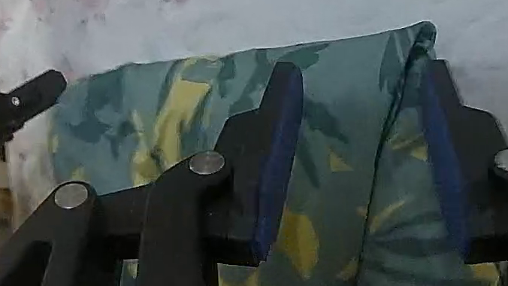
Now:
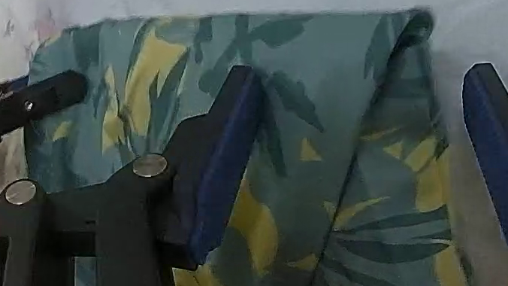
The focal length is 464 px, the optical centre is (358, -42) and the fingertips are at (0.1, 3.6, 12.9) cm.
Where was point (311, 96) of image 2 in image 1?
[333, 113]
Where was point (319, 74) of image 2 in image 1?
[338, 92]
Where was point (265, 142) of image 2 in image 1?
[299, 154]
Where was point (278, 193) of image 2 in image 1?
[314, 203]
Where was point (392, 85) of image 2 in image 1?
[408, 95]
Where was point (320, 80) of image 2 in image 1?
[339, 98]
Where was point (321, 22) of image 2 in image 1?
[335, 48]
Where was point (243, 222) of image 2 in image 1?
[287, 228]
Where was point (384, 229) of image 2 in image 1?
[416, 226]
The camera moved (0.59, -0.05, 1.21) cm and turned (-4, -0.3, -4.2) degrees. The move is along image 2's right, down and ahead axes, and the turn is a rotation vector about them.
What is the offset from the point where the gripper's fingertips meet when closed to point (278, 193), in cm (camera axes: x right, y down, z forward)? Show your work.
Match in image 1: (314, 203)
Lens distortion: too large to triangulate
Depth ≈ 11.7 cm
Right of the camera ≈ -2.3 cm
Down from the camera ≈ 6.6 cm
Offset = (right, down, depth) − fingertips = (-2.3, 6.6, 11.7) − (0.1, 3.6, 12.9) = (-2.4, 3.0, -1.2) cm
Is that point where the fingertips would close? no
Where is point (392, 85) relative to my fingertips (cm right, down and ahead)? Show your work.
Match in image 1: (408, 95)
Lens distortion: too large to triangulate
Depth ≈ 12.1 cm
Right of the camera = (x − centre x) × depth / focal length = (392 − 358) × 12.1 / 464 = 0.9 cm
Down from the camera = (y − centre y) × depth / focal length = (85 − (-42)) × 12.1 / 464 = 3.3 cm
Offset = (right, down, depth) − fingertips = (0.9, 3.3, 12.1) − (0.1, 3.6, 12.9) = (0.8, -0.3, -0.8) cm
Is that point where the fingertips would close? yes
